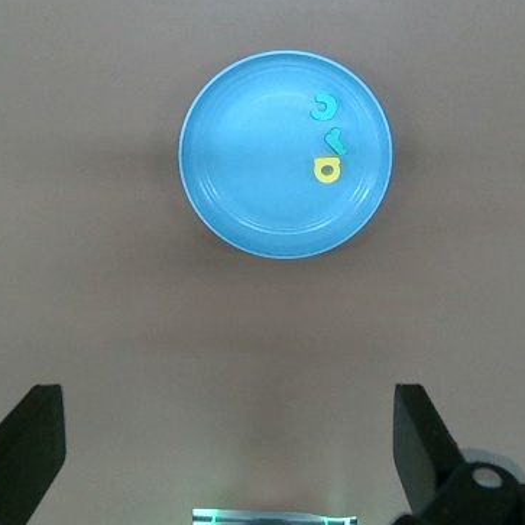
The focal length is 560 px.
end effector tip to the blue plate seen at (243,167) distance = 38.6 cm
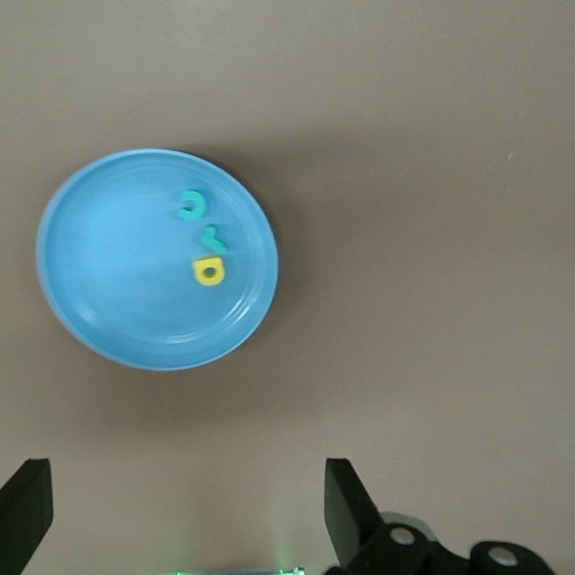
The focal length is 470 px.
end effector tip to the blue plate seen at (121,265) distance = 26.7 cm
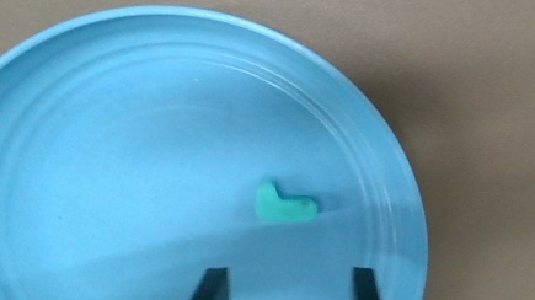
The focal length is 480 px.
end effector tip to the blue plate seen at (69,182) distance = 10.6 cm
